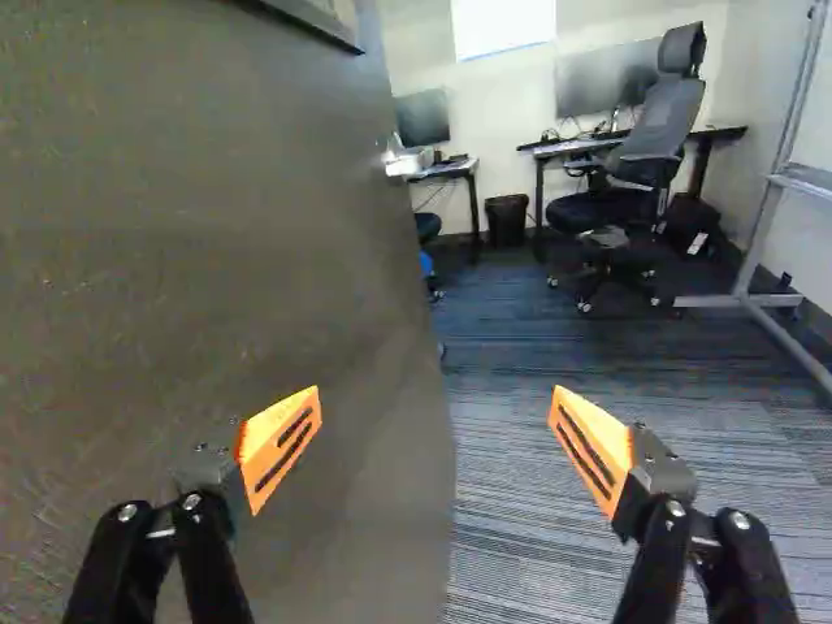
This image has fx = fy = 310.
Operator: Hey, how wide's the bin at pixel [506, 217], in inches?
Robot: 12.4 inches
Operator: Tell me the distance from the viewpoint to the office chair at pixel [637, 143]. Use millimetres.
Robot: Depth: 1565 millimetres.
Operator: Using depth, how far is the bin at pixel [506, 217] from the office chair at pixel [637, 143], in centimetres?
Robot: Straight line: 116.1 centimetres.
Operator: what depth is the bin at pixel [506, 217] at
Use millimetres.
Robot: Roughly 2655 millimetres.
